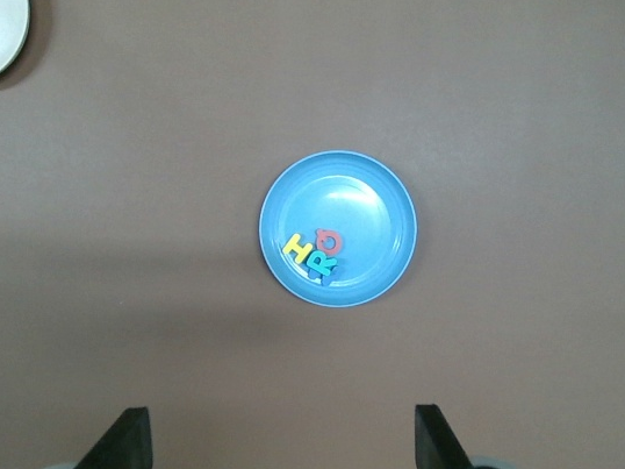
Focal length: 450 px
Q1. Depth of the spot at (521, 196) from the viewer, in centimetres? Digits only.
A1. 57.5

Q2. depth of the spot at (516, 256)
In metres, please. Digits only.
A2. 0.582

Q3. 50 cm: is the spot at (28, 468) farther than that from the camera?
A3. Yes.

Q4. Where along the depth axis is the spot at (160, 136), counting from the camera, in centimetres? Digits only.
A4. 59.0

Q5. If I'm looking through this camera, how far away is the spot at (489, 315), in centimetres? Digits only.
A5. 59.0

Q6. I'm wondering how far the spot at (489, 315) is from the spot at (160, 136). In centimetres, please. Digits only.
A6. 49.2

